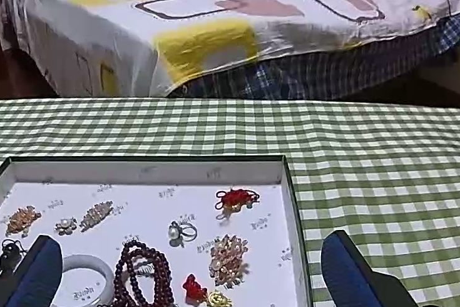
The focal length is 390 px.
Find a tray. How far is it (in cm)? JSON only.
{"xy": [150, 193], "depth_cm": 41.8}
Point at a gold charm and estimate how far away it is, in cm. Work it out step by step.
Pixel: (101, 210)
Endpoints: (80, 227), (111, 201)
Apparent size = sqrt((111 - 80)^2 + (227 - 201)^2) = 40 px
True size: about 4.3 cm
Depth = focal length * true size / apparent size = 390 * 4.3 / 40 = 41.9 cm
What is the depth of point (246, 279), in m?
0.311
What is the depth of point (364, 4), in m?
1.059
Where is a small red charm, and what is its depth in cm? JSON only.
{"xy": [199, 294], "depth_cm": 29.2}
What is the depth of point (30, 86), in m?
2.017
